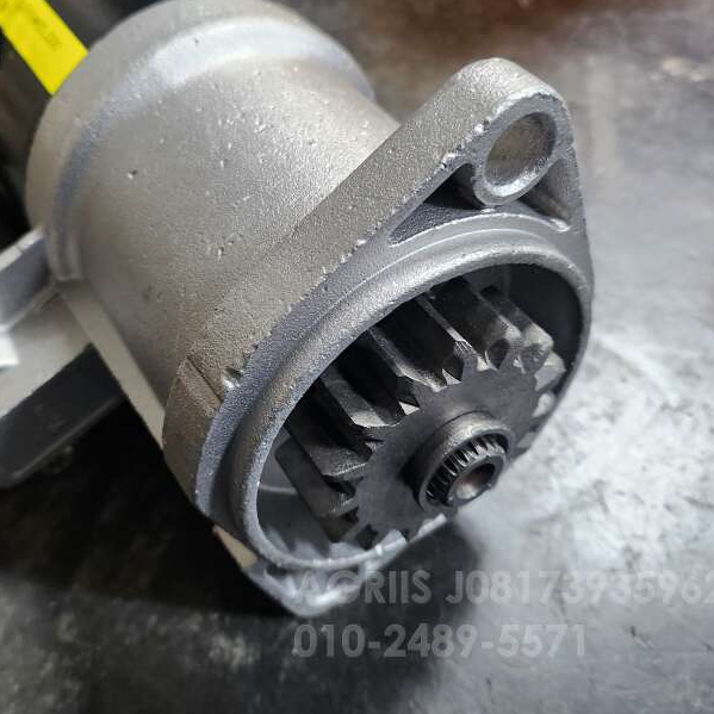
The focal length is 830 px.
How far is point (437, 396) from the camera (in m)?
0.130
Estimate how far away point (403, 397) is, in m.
0.130
